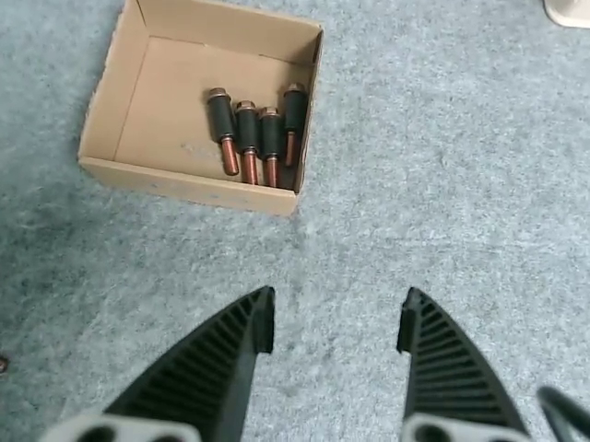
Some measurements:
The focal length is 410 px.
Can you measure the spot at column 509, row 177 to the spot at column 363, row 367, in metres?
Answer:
0.213 metres
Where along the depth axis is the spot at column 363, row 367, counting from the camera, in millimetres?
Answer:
315 millimetres
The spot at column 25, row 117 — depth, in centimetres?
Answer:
34.0 centimetres
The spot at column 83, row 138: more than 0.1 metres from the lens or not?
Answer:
yep
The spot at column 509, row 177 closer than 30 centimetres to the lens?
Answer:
nope
